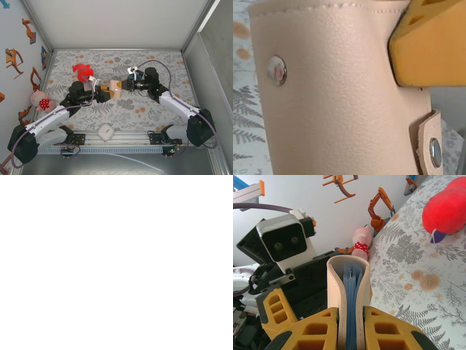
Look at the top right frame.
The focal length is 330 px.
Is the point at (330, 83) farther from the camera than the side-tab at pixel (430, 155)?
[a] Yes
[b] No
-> [b] No
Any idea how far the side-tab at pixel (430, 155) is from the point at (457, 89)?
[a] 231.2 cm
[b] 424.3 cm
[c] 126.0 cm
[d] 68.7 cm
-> [d] 68.7 cm
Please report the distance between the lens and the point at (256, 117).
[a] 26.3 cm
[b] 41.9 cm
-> [b] 41.9 cm
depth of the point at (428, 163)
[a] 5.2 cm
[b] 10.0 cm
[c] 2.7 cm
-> [b] 10.0 cm
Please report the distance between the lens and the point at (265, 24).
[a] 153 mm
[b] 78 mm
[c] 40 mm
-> [b] 78 mm
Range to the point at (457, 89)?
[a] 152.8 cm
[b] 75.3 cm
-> [b] 75.3 cm
